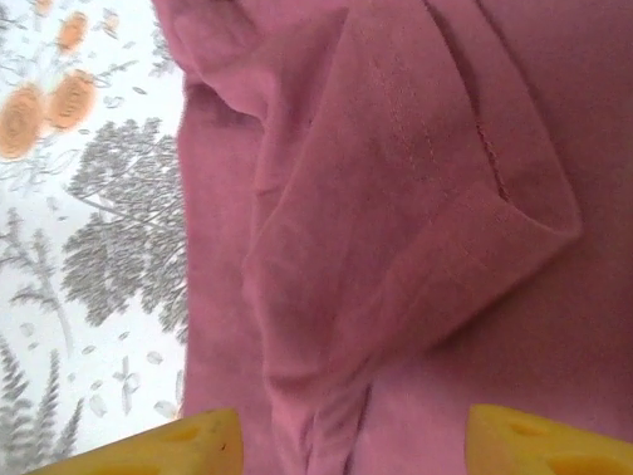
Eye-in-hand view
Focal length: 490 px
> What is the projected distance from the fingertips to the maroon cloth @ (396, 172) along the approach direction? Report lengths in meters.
Approx. 0.069 meters.
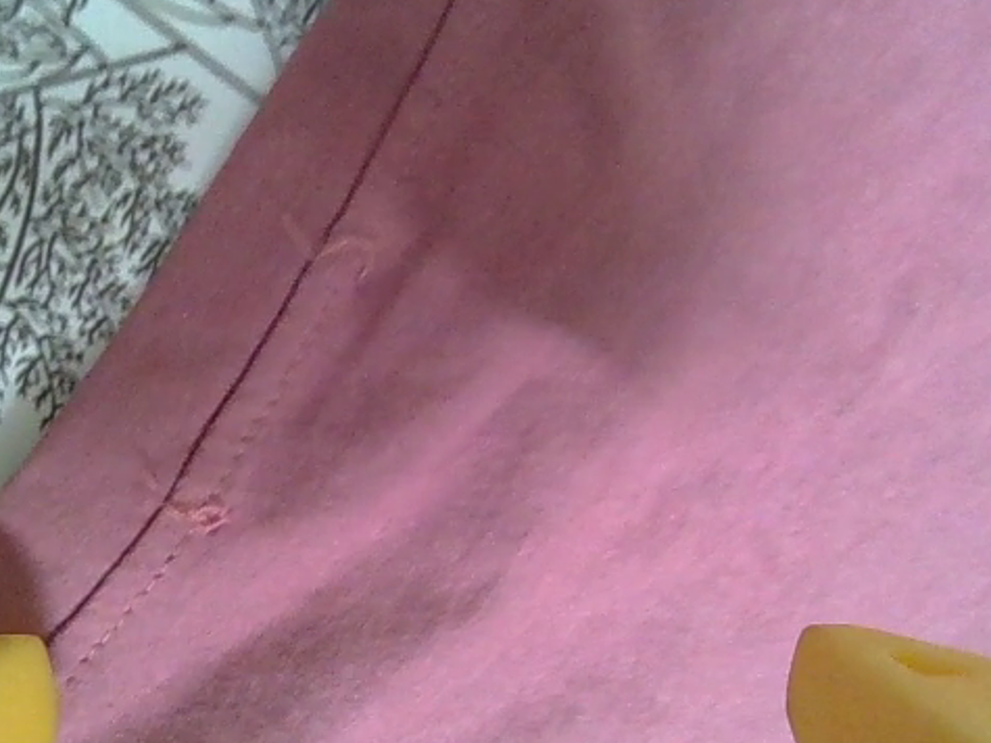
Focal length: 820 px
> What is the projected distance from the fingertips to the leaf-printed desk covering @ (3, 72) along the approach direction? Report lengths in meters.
Approx. 0.027 meters.
